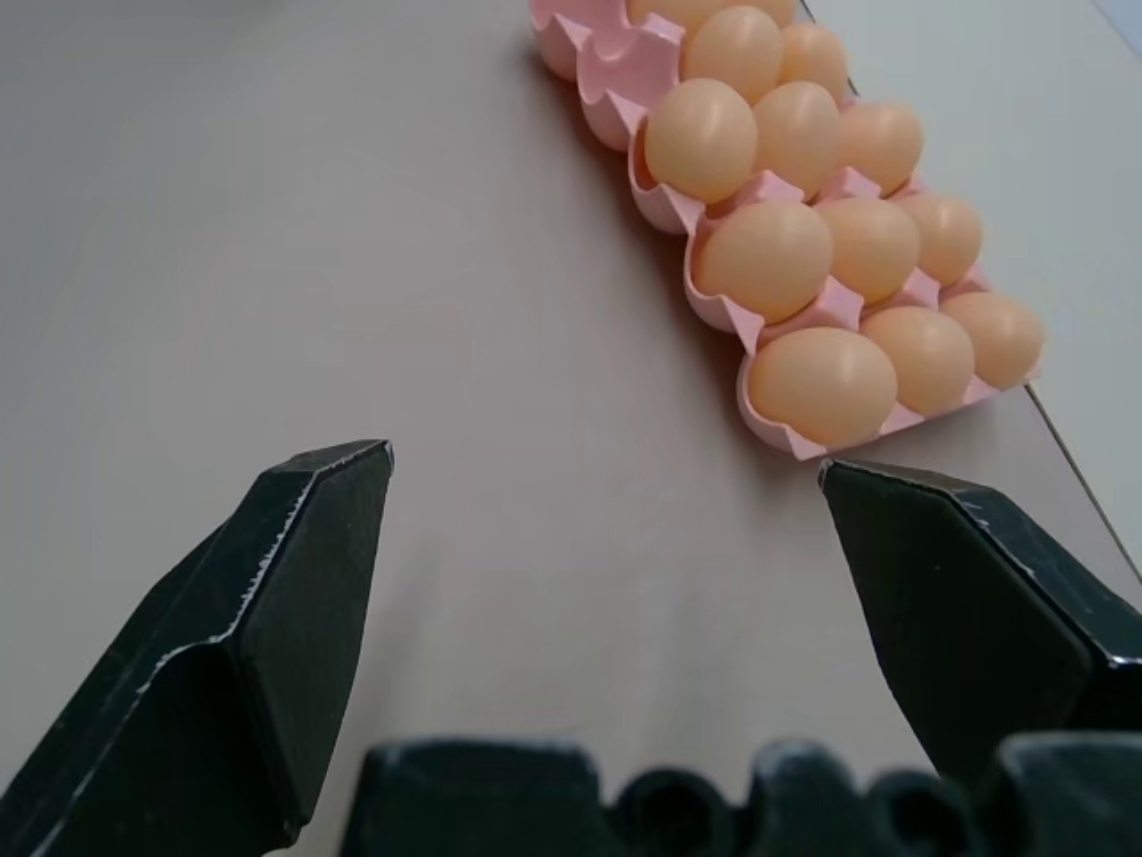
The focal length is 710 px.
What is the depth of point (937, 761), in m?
0.077
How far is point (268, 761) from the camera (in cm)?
6.2
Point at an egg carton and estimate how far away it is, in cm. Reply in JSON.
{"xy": [620, 63], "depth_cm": 27.5}
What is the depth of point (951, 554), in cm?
7.2
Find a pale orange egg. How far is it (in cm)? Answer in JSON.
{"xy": [768, 257], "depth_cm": 22.6}
